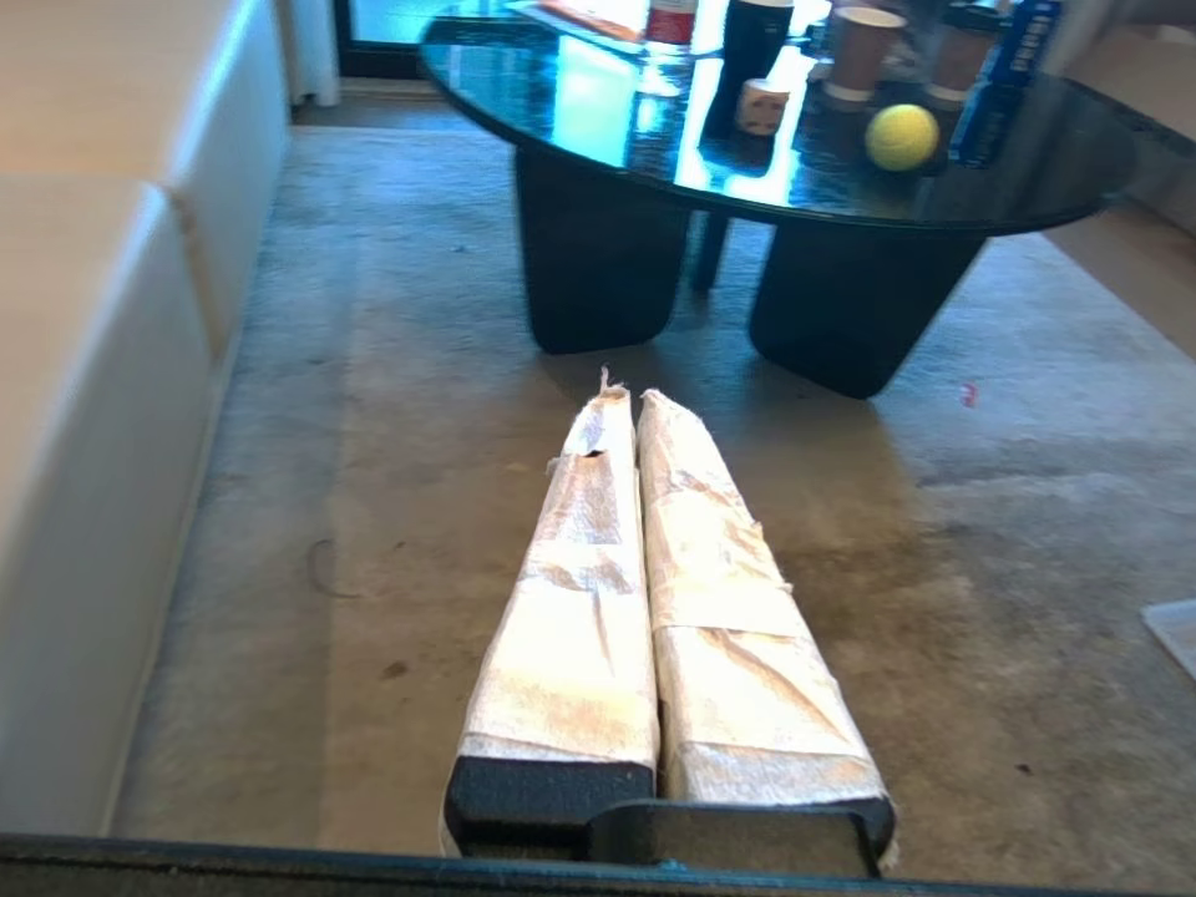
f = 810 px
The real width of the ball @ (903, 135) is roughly 7.3 cm.
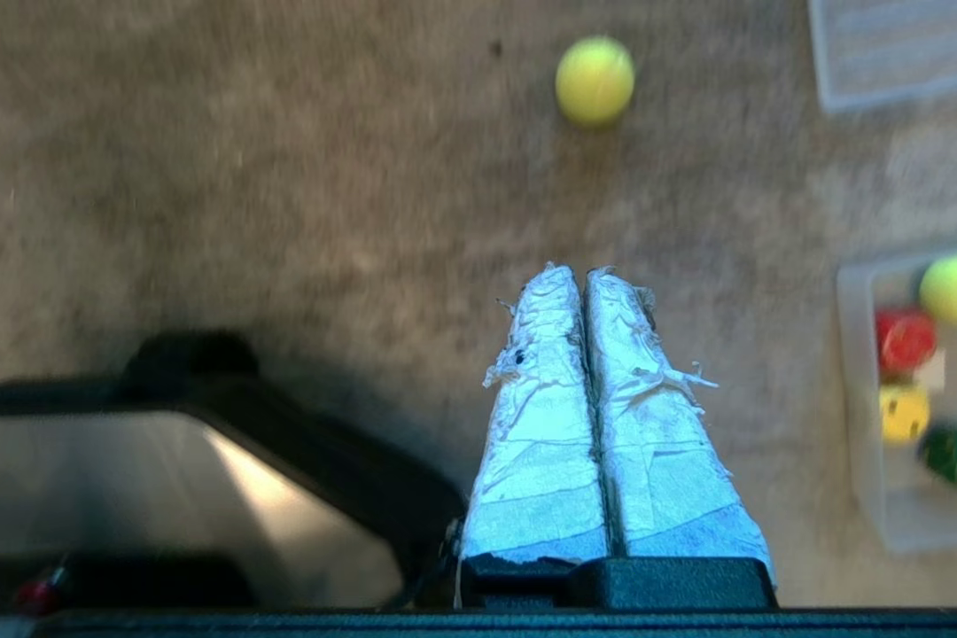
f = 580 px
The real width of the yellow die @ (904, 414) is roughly 4.9 cm.
